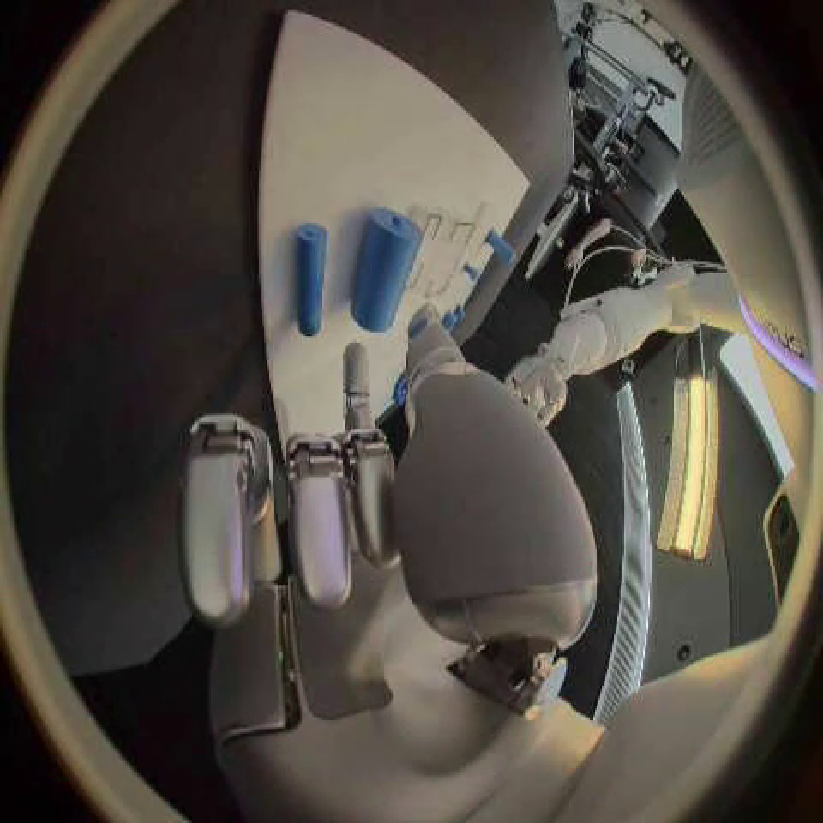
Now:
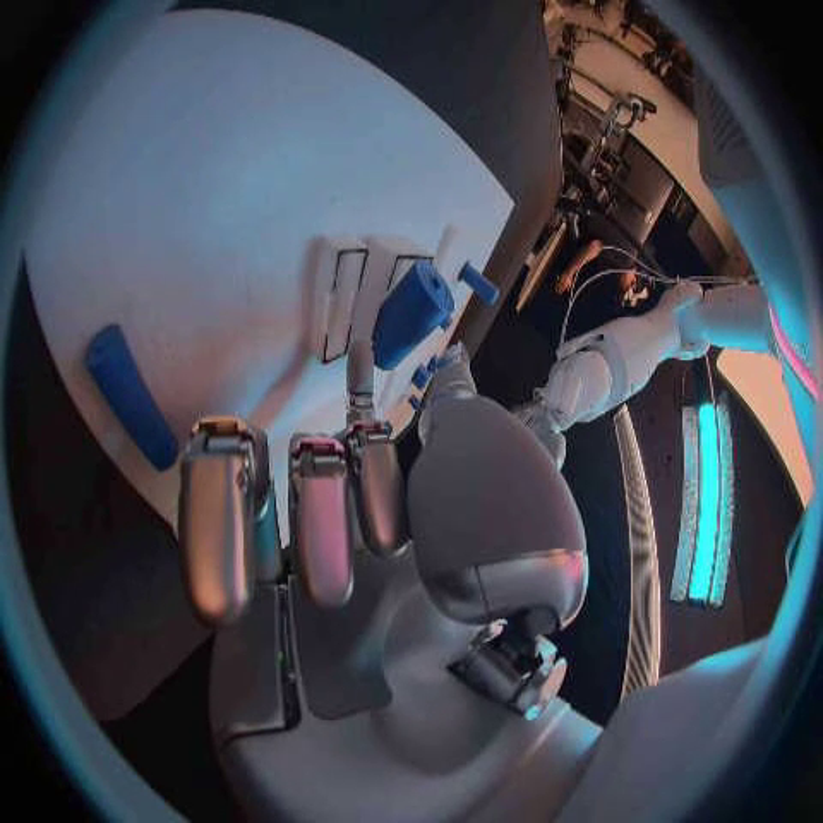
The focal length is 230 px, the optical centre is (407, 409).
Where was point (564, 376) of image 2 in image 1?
[567, 333]
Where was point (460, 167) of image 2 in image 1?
[494, 160]
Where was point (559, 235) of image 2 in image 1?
[570, 209]
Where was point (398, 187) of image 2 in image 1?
[457, 176]
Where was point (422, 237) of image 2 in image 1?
[461, 208]
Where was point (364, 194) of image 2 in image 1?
[439, 180]
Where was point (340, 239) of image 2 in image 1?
[424, 207]
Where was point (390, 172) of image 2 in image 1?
[454, 166]
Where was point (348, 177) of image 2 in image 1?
[434, 169]
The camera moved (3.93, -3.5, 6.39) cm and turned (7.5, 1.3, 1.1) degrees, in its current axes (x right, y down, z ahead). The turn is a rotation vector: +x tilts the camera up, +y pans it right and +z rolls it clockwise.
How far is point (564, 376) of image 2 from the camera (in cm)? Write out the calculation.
In image 1: (567, 333)
Lens distortion: too large to triangulate
Depth ~ 30.6 cm
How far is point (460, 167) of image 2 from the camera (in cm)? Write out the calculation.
In image 1: (494, 160)
Lens distortion: too large to triangulate
Depth ~ 12.7 cm
